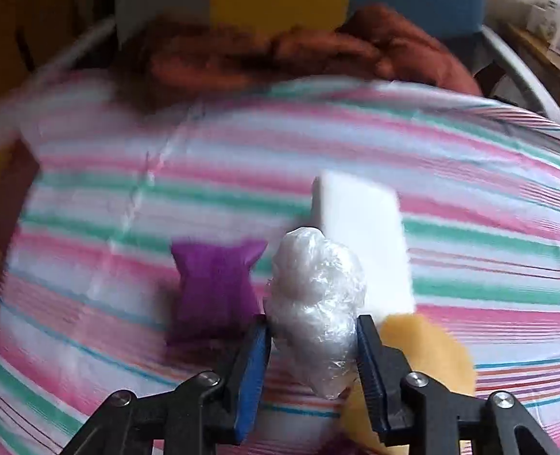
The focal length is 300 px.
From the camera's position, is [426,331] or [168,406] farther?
[426,331]

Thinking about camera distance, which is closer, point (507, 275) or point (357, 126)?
point (507, 275)

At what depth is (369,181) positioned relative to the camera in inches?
8.51

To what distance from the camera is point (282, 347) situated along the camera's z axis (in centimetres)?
10.9

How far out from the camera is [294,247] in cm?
11.8

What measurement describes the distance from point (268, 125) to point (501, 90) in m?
1.177

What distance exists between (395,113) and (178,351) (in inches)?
10.87

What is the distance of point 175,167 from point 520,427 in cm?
25.7

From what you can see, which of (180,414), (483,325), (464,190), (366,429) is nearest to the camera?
(180,414)

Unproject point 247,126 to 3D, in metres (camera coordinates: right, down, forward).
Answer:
(-0.030, -0.090, 0.254)

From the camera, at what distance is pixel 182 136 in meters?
0.251

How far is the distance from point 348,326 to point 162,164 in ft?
0.655

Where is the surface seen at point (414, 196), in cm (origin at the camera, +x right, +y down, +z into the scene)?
(10.2, -2.5, 20.8)

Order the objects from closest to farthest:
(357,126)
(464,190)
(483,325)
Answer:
1. (483,325)
2. (464,190)
3. (357,126)

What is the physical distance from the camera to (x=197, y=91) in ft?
0.835

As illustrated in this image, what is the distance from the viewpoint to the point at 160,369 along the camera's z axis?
14.5 centimetres

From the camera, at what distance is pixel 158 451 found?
115 mm

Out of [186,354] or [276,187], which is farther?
[276,187]

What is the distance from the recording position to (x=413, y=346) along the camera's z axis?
0.111 m

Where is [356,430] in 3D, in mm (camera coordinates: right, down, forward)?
(28, 78, 92)

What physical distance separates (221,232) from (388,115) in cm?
19.6

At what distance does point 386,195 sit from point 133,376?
0.643 ft

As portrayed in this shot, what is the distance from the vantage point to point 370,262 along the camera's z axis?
6.31 inches
